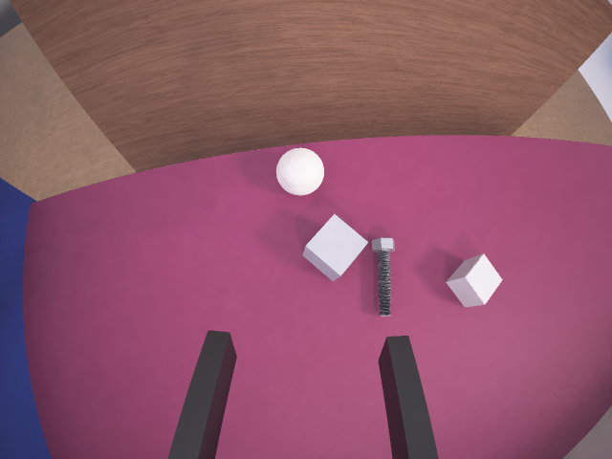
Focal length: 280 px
### What's the approach-axis offset to the ball from the fingertips?
Around 0.217 m.

### The gripper needs to line up with the ball; what side-to-side move does that take?
Left: 0.013 m.

### how far the block at (474, 281) from gripper fingers
Around 0.261 m.

### What's the along-axis gap between the gripper tips and the bolt?
Around 0.171 m.

### Report fingertip-to-block at (334, 248) range.
Around 0.173 m.

